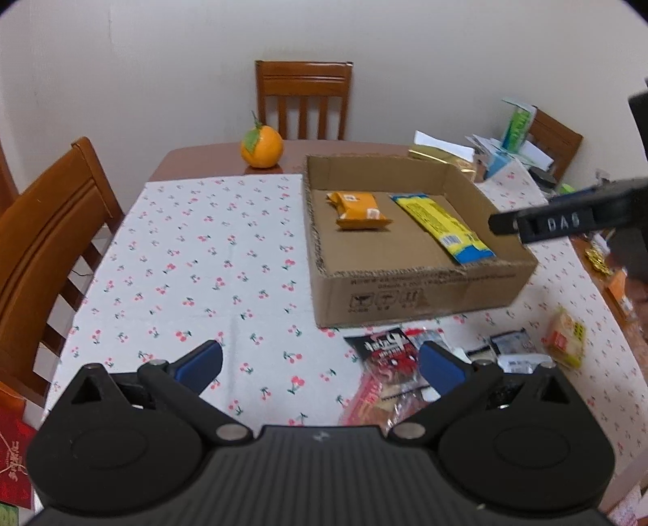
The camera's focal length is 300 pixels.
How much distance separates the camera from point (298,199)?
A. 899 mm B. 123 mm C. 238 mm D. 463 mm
D
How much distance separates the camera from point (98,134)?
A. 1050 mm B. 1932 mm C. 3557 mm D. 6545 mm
A
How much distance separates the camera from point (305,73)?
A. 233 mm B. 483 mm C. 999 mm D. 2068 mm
C
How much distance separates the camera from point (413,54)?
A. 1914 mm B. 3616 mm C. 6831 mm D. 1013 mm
D
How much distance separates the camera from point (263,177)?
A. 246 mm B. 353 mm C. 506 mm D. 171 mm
C
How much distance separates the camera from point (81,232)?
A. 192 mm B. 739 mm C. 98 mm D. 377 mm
D
